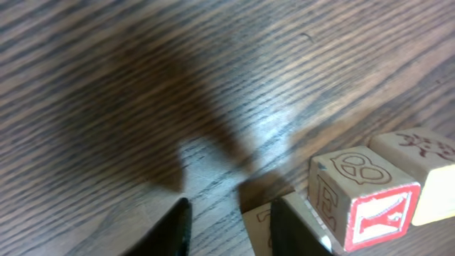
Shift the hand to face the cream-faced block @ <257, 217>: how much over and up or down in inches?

Right by 0.6 inches, then down by 0.6 inches.

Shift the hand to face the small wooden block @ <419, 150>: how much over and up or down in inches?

Right by 3.3 inches, then up by 0.8 inches.

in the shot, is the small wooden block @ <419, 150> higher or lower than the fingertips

Higher.

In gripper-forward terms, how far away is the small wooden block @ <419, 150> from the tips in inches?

About 0.5 inches.

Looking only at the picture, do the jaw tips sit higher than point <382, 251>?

Yes.

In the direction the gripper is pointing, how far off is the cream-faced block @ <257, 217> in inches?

About 0.4 inches.

